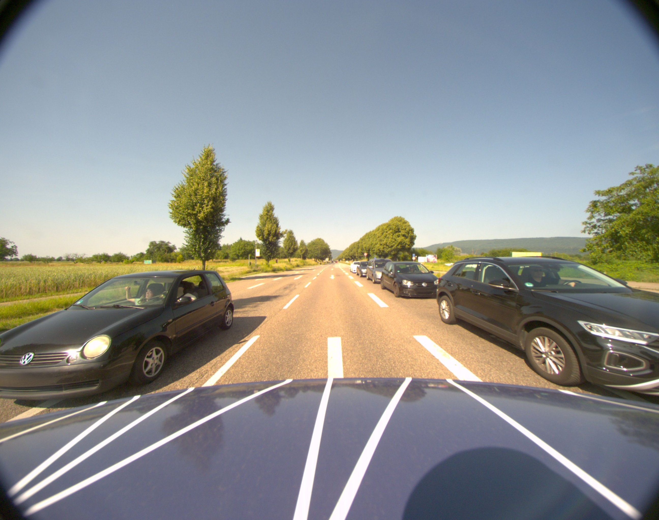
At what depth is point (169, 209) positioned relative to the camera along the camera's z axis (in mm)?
17793

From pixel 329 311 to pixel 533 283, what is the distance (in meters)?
5.20

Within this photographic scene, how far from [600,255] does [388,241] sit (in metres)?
55.8

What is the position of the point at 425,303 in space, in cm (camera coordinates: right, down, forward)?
(355, 152, 869)

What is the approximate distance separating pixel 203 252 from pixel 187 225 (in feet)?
7.67

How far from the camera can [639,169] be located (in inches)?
843

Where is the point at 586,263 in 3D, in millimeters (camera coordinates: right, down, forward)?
(25759, 129, 23280)

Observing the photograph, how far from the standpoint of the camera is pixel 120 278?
690 inches

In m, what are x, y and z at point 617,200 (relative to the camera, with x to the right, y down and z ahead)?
(27.46, -5.98, 22.17)

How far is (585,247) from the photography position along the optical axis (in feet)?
81.6

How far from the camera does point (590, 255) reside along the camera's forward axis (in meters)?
23.1

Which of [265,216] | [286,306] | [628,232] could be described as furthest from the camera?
[265,216]

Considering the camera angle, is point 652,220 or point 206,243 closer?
point 206,243

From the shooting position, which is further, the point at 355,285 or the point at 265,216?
the point at 265,216

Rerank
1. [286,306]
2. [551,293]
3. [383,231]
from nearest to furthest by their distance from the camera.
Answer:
1. [551,293]
2. [286,306]
3. [383,231]

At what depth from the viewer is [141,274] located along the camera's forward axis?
19585 mm

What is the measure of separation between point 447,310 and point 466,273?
0.95 m

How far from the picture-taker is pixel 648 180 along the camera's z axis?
2035cm

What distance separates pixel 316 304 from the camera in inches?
345

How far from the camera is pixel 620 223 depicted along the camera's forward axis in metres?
20.8

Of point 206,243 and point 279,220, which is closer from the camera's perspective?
point 206,243

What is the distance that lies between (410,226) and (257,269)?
5892 cm

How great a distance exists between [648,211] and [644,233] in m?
2.04
